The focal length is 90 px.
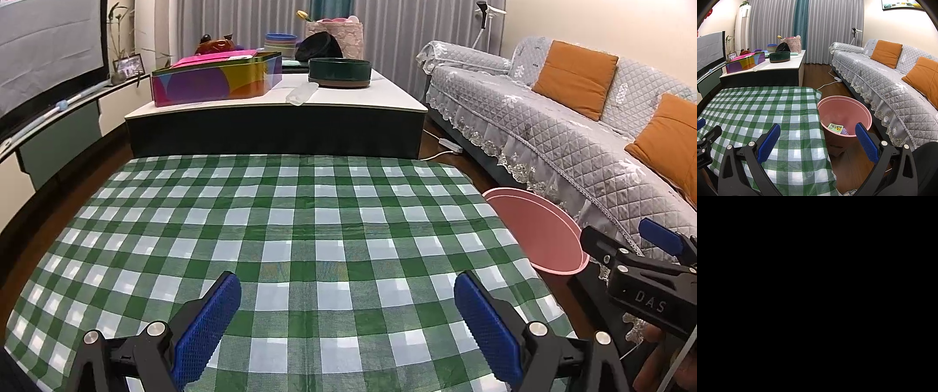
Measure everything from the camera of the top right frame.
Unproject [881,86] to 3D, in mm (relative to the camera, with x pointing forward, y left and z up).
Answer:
(503, -419, 83)

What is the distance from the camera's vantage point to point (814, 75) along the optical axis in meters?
1.525

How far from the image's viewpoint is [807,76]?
1.432 m

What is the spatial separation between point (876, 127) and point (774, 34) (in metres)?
2.516

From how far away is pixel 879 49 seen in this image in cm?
102.9

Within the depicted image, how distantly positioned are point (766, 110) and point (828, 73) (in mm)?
1496

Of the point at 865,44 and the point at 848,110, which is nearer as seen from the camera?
the point at 848,110

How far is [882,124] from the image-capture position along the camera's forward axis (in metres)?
0.468

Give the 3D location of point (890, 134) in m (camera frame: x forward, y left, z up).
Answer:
(0.388, -0.424, -0.206)

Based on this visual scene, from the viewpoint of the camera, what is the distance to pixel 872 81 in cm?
58.7

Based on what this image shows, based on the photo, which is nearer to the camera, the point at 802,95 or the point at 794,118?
the point at 794,118

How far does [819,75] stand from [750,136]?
1454 mm

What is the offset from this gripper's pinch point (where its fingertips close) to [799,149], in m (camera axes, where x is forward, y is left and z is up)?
(0.071, 0.044, -0.086)

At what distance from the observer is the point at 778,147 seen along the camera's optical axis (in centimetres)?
19.7

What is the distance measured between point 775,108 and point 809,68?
1.699 m

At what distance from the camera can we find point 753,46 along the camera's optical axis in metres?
1.670

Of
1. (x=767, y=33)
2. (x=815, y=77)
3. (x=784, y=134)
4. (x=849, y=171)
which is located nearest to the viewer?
(x=784, y=134)

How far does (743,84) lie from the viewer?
407 millimetres

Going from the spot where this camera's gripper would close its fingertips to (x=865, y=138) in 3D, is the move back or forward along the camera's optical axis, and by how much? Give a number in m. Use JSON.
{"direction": "back", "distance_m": 0.048}

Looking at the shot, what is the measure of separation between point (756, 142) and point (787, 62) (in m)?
0.512

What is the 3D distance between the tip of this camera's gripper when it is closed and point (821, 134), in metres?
0.133

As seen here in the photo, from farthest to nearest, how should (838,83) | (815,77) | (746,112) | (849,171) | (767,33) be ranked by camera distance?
(767,33), (815,77), (838,83), (849,171), (746,112)

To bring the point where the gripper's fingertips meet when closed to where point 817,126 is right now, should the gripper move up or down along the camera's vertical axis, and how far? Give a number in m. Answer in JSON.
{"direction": "down", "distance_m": 0.044}

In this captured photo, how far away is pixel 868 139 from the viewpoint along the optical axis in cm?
7.6

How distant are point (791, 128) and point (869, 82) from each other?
25.50 inches

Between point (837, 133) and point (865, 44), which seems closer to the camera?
point (837, 133)

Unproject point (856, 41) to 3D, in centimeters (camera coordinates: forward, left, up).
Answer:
(179.7, -93.5, 139.4)
